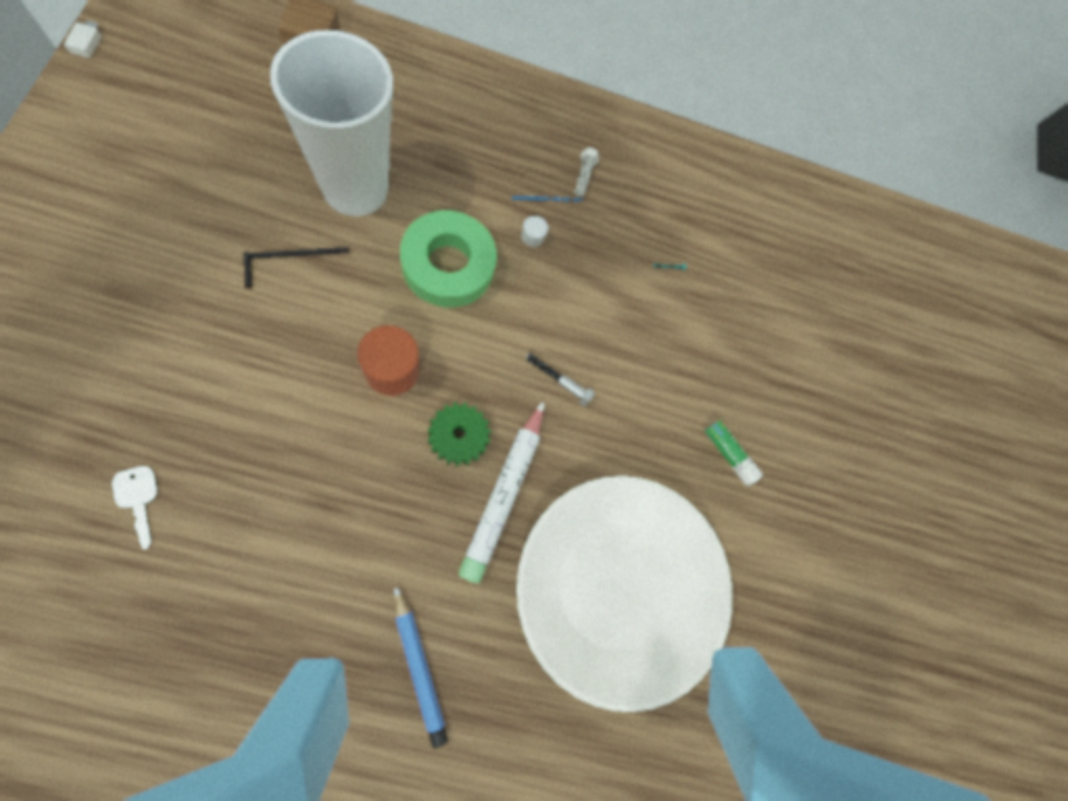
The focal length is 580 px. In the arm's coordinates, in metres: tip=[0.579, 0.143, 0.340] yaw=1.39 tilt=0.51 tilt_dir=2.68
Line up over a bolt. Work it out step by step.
Bolt: at (562, 380)
Going straight down, the gripper lands at: (460, 596)
Offset right in the image ≈ 0.071 m
Offset up in the image ≈ 0.146 m
Image right, in the arm's axes = (cos(yaw), sin(yaw)) = (cos(1.39), sin(1.39)) = (0.180, 0.984)
Image up, in the arm's axes = (-sin(yaw), cos(yaw)) = (-0.984, 0.180)
Move = offset right × image right + offset up × image up = 0.071 × (0.180, 0.984) + 0.146 × (-0.984, 0.180) = (-0.131, 0.096) m
Goal = tip + move = (0.579, 0.143) + (-0.131, 0.096) = (0.448, 0.239) m
Distance to move = √((-0.131)² + 0.096²) = 0.162 m
Lined up before moving (within 0.02 m)? 0.162 ≥ 0.02, so no
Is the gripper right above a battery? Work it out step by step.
Battery: at (733, 453)
Going straight down, the gripper lands at: (460, 596)
Offset right in the image ≈ 0.195 m
Offset up in the image ≈ 0.094 m
Image right, in the arm's axes = (cos(yaw), sin(yaw)) = (cos(1.39), sin(1.39)) = (0.180, 0.984)
Image up, in the arm's axes = (-sin(yaw), cos(yaw)) = (-0.984, 0.180)
Move = offset right × image right + offset up × image up = 0.195 × (0.180, 0.984) + 0.094 × (-0.984, 0.180) = (-0.057, 0.209) m
Goal = tip + move = (0.579, 0.143) + (-0.057, 0.209) = (0.522, 0.352) m
Distance to move = √((-0.057)² + 0.209²) = 0.217 m
Lined up (within 0.02 m)? 0.217 ≥ 0.02, so no
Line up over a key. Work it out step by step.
Key: at (136, 497)
Going straight down, the gripper lands at: (460, 596)
Offset right in the image ≈ -0.198 m
Offset up in the image ≈ 0.064 m
Image right, in the arm's axes = (cos(yaw), sin(yaw)) = (cos(1.39), sin(1.39)) = (0.180, 0.984)
Image up, in the arm's axes = (-sin(yaw), cos(yaw)) = (-0.984, 0.180)
Move = offset right × image right + offset up × image up = -0.198 × (0.180, 0.984) + 0.064 × (-0.984, 0.180) = (-0.099, -0.183) m
Goal = tip + move = (0.579, 0.143) + (-0.099, -0.183) = (0.480, -0.040) m
Distance to move = √((-0.099)² + (-0.183)²) = 0.208 m
Lined up before moving (within 0.02 m)? 0.208 ≥ 0.02, so no
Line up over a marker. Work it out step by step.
Marker: at (501, 499)
Going straight down, the gripper lands at: (460, 596)
Offset right in the image ≈ 0.026 m
Offset up in the image ≈ 0.062 m
Image right, in the arm's axes = (cos(yaw), sin(yaw)) = (cos(1.39), sin(1.39)) = (0.180, 0.984)
Image up, in the arm's axes = (-sin(yaw), cos(yaw)) = (-0.984, 0.180)
Move = offset right × image right + offset up × image up = 0.026 × (0.180, 0.984) + 0.062 × (-0.984, 0.180) = (-0.056, 0.037) m
Goal = tip + move = (0.579, 0.143) + (-0.056, 0.037) = (0.523, 0.180) m
Distance to move = √((-0.056)² + 0.037²) = 0.067 m
Lined up before moving (within 0.02 m)? 0.067 ≥ 0.02, so no
